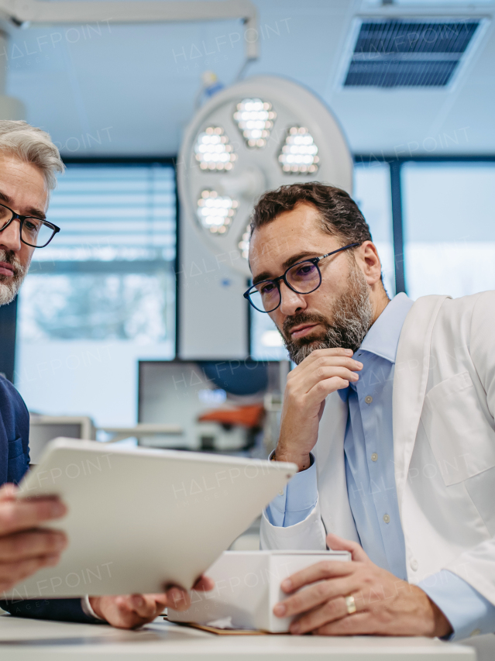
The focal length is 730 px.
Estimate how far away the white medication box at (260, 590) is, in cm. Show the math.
Edges: (167, 618), (349, 553)
Actual size ≈ 26.0 cm
Size in pixels = sqrt((349 - 167)^2 + (618 - 553)^2) = 193 px
Depth = focal length * actual size / size in pixels = 730 * 26.0 / 193 = 98.3 cm
